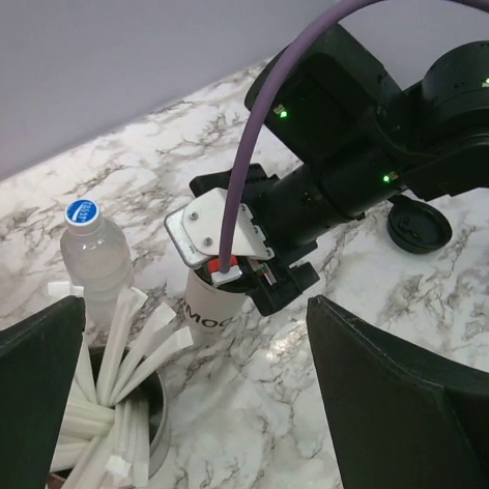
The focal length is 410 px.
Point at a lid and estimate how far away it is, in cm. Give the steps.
Pixel: (419, 228)
Edge pixels: (388, 218), (450, 238)
Size in pixels = sqrt((450 - 388)^2 + (238 - 218)^2) = 65 px
Actual size: about 9.3 cm
Depth = focal length * actual size / size in pixels = 410 * 9.3 / 65 = 58.7 cm
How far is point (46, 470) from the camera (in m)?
0.114
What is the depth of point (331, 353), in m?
0.121
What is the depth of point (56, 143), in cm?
63.8
